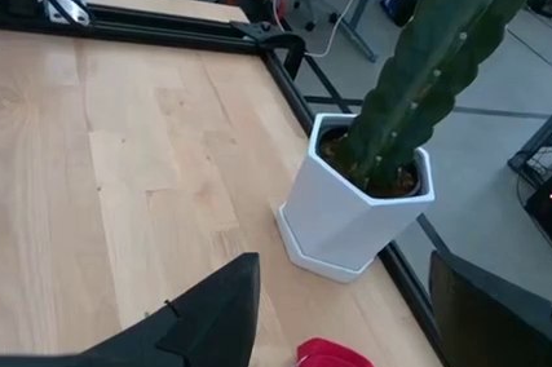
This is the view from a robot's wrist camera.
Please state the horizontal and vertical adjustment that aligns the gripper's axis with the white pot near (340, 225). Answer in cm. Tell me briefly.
Shift 2.5 cm to the right and 10.8 cm down.
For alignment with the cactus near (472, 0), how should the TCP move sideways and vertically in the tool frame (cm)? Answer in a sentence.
Move the gripper 10.9 cm to the right and 8.3 cm up.
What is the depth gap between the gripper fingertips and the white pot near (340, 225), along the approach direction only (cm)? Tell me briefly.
26.7 cm more.
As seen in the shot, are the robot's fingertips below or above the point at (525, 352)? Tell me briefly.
In the shot, the robot's fingertips are above the point at (525, 352).
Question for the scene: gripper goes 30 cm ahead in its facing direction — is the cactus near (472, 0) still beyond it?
No
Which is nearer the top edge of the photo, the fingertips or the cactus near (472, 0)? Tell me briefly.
The cactus near (472, 0) is closer to the top edge than the fingertips.
